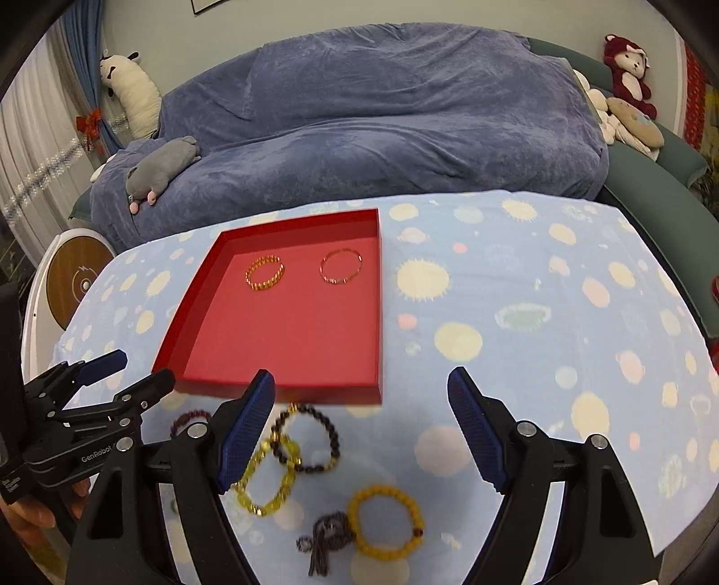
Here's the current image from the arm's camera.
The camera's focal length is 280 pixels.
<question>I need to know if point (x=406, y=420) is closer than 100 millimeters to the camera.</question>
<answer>nope</answer>
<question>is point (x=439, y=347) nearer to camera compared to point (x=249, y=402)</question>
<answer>nope</answer>
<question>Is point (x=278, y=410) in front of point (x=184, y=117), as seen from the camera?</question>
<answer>yep</answer>
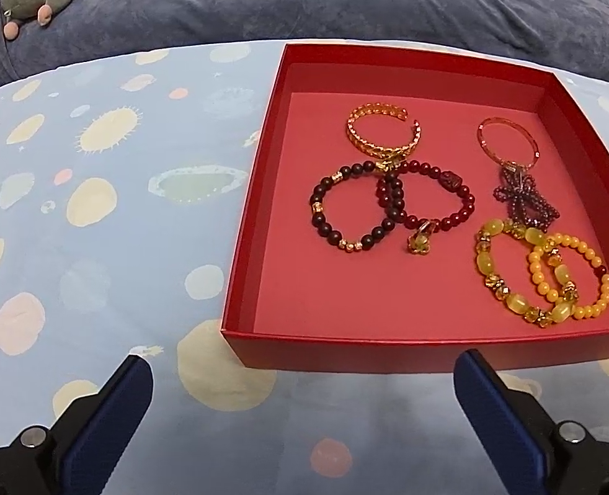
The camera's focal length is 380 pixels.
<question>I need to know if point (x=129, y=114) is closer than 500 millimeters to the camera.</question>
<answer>yep</answer>
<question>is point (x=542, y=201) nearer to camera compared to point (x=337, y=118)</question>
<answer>yep</answer>
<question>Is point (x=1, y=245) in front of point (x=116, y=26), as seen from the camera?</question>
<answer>yep</answer>
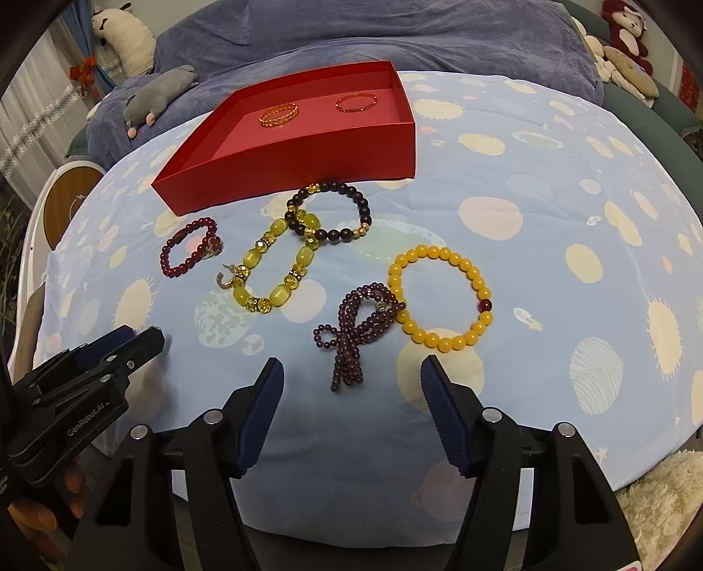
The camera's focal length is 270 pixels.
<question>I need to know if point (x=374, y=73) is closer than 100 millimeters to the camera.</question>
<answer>nope</answer>
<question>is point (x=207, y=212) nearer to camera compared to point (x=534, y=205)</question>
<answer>nope</answer>
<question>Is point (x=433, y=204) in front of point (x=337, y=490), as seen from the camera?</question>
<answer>nope</answer>
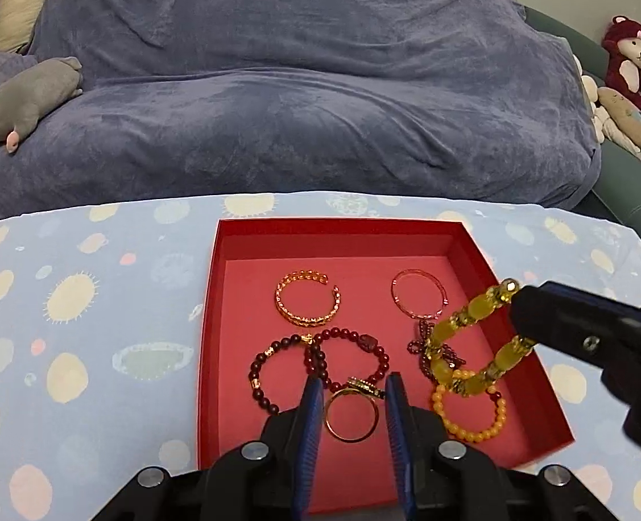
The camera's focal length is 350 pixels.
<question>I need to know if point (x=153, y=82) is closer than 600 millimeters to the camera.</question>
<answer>nope</answer>
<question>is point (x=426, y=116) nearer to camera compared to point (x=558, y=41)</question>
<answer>yep</answer>
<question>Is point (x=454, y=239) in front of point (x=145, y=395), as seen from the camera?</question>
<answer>nope</answer>
